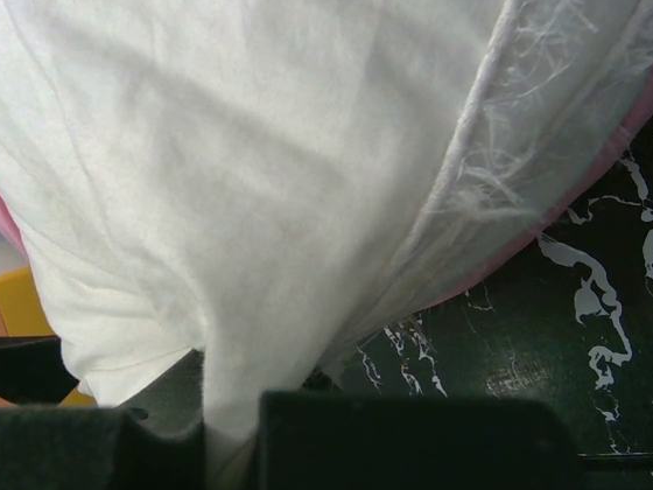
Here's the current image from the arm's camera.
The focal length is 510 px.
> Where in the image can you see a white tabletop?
I don't see the white tabletop anywhere in the frame.
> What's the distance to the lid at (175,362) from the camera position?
I don't see the lid anywhere in the frame.
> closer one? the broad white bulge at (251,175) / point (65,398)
The broad white bulge at (251,175)
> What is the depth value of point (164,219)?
Approx. 0.109 meters
